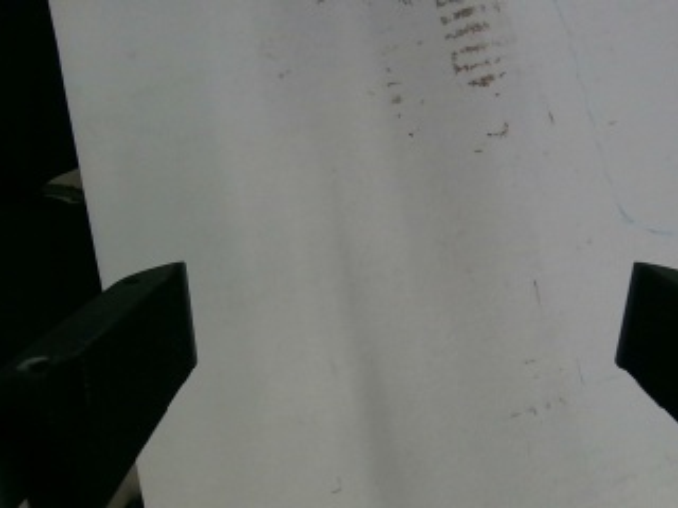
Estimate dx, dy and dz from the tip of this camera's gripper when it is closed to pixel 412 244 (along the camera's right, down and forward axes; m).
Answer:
(0.027, -0.012, 0.152)

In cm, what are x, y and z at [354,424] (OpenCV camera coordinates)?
(0.9, 9.4, 25.4)

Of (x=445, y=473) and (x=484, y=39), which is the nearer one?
(x=445, y=473)

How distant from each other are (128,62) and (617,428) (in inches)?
13.85

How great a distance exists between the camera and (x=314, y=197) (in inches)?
10.45

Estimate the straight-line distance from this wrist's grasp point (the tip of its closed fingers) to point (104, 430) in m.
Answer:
0.068

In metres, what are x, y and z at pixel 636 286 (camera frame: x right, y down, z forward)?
(0.061, 0.007, 0.091)

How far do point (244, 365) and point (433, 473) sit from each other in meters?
0.120

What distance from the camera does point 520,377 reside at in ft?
0.844

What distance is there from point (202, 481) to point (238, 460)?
22mm

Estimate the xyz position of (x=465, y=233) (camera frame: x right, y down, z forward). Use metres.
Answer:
(0.074, -0.012, 0.265)

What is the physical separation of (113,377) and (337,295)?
7.56 inches

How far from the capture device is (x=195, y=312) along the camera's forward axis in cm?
25.8

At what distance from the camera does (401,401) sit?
10.04 inches

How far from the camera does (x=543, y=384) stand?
0.843 ft

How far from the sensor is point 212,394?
0.834 ft

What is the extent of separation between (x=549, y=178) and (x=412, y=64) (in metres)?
0.108

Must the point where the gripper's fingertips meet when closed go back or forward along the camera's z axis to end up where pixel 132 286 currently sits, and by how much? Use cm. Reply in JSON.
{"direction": "back", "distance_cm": 2.6}

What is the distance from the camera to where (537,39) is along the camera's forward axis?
0.910 feet

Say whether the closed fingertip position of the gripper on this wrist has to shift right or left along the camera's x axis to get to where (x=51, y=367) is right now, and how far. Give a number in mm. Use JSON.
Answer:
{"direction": "left", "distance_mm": 52}

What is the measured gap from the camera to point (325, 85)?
272mm

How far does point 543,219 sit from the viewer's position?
0.876 feet

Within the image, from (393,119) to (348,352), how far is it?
138 mm
